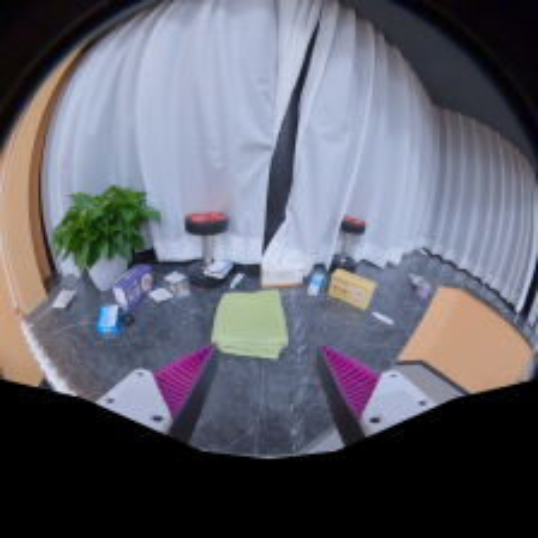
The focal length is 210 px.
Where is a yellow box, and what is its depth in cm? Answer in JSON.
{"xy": [354, 289], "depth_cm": 74.3}
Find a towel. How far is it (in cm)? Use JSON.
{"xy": [250, 325], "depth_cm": 55.8}
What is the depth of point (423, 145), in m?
1.016
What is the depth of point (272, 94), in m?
0.523
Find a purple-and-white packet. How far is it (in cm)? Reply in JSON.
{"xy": [133, 284], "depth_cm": 60.2}
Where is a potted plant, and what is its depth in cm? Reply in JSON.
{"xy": [104, 229], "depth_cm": 48.8}
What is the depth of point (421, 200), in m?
1.272
